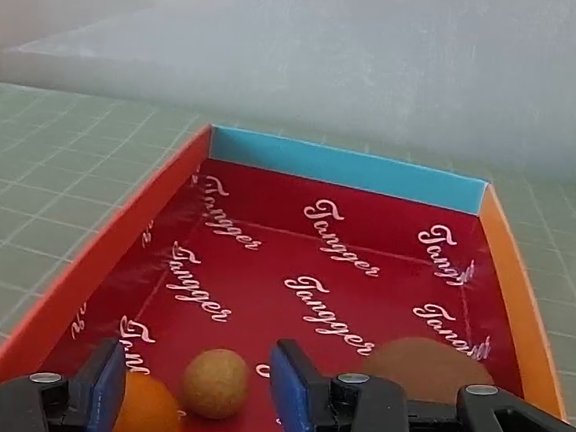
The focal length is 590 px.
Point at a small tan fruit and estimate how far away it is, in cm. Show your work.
Position in the image: (216, 379)
Edges: (213, 349), (213, 419)
Size in the image = 419 - 349 = 70 px
Physical size: about 2.6 cm
Distance = focal length * physical size / size in the image = 590 * 2.6 / 70 = 21.9 cm
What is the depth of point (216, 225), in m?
0.342
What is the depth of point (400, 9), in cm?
47.5
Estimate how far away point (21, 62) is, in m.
0.611
